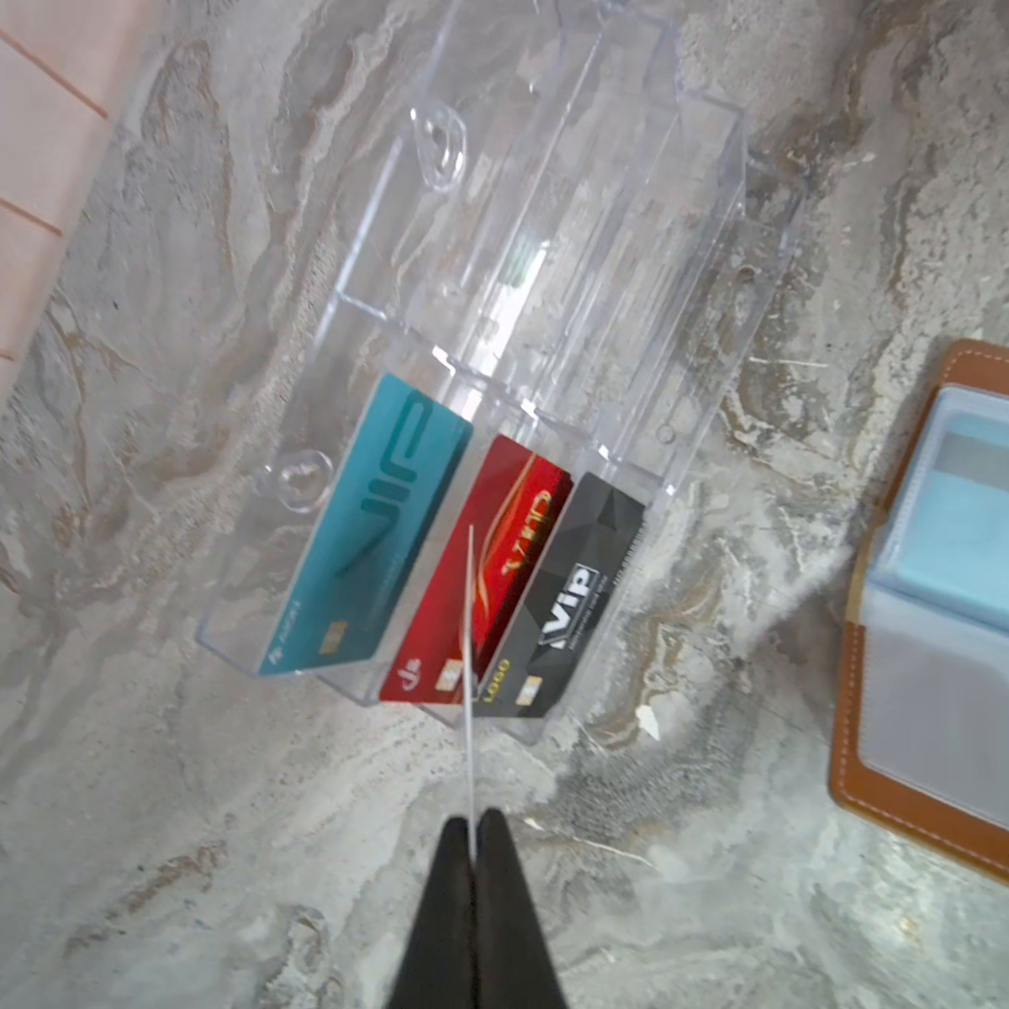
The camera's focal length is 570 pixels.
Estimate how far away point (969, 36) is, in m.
0.195
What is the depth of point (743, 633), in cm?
21.1
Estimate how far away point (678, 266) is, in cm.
21.9
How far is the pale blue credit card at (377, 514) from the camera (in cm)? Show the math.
Physical size ≈ 8.5 cm
Edges: (310, 668), (429, 397)
Size in the image = sqrt((429 - 310)^2 + (668 - 397)^2) = 296 px
Depth = focal length * physical size / size in the image = 570 * 8.5 / 296 = 16.4 cm
